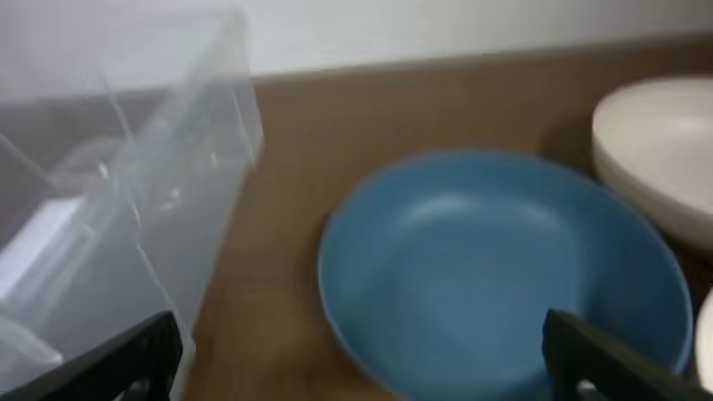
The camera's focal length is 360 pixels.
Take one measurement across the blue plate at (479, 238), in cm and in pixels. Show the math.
Real size ≈ 20.1 cm
Opposite edges: (319, 276), (682, 276)
Size in pixels = 682 - 319 = 363 px
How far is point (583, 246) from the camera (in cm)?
25.2
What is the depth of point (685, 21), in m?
0.516
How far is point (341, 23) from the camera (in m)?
0.534
